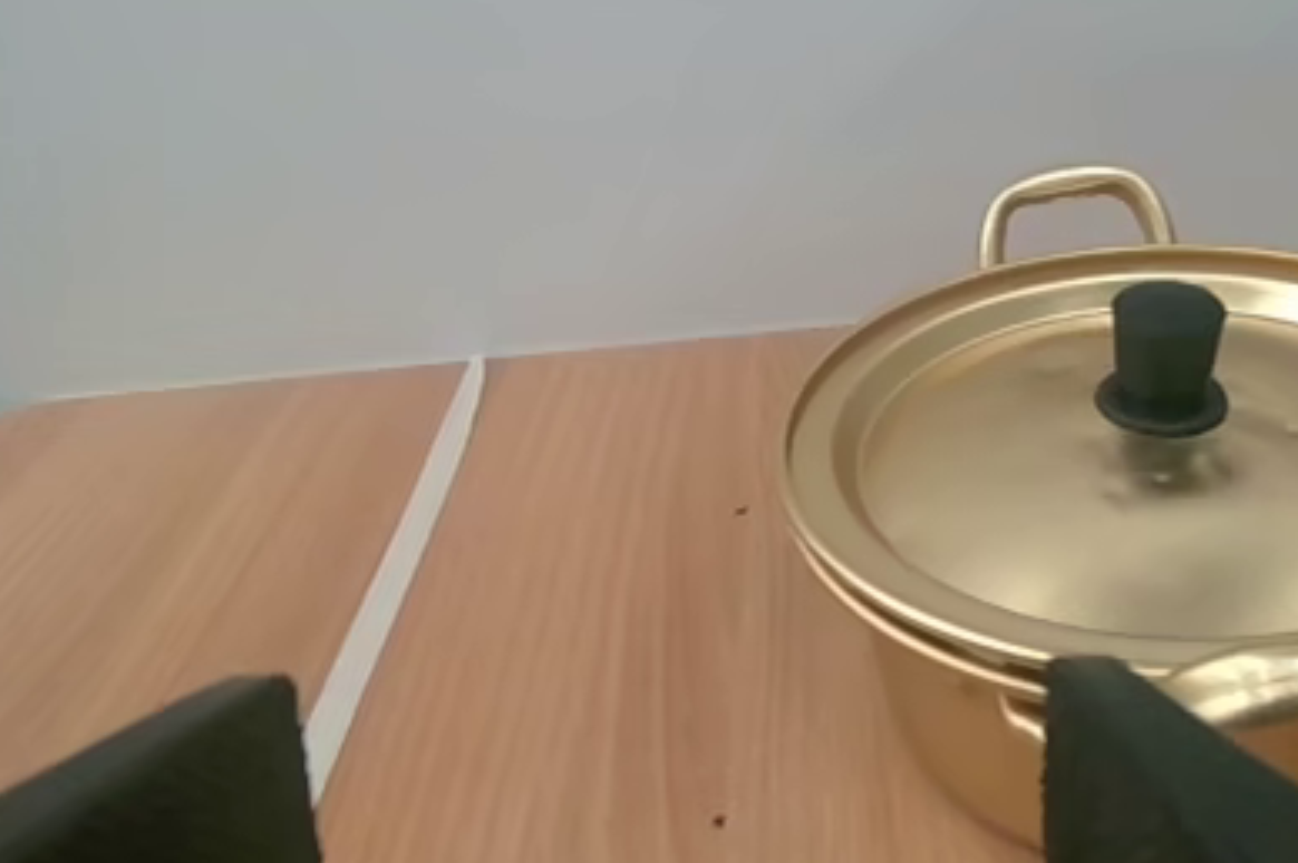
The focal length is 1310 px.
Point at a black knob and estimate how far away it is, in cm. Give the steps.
Position in the image: (1165, 326)
Edge pixels: (1162, 282), (1162, 436)
Apparent span = 436 - 282 = 154 px
Real span ≈ 3.2 cm
Depth = focal length * real span / apparent span = 1310 * 3.2 / 154 = 27.2 cm
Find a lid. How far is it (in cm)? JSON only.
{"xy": [1165, 453], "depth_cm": 26.6}
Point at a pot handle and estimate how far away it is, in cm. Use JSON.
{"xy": [1085, 178], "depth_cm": 35.9}
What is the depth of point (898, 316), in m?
0.34
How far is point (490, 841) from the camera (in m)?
0.30
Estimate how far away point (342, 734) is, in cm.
33.4
